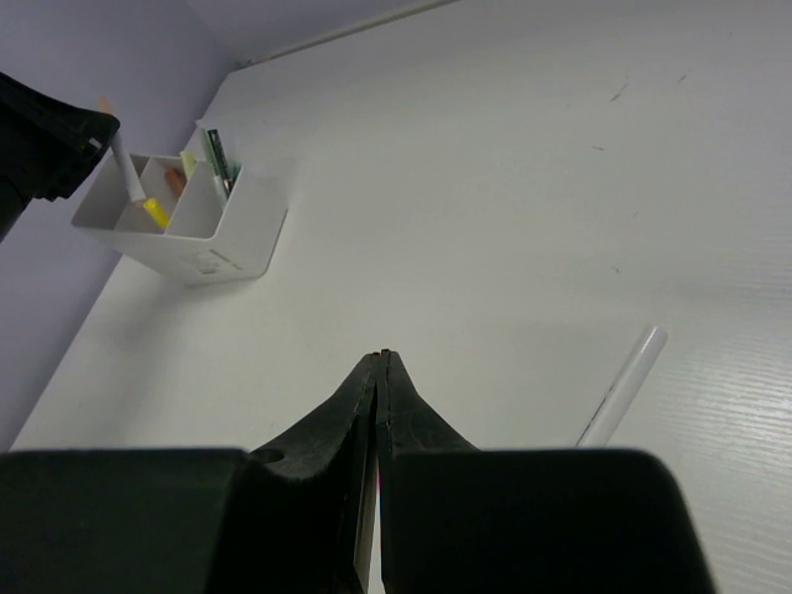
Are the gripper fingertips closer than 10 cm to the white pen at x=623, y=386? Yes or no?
no
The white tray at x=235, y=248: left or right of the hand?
left
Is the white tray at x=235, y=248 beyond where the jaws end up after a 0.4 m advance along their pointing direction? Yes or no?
no
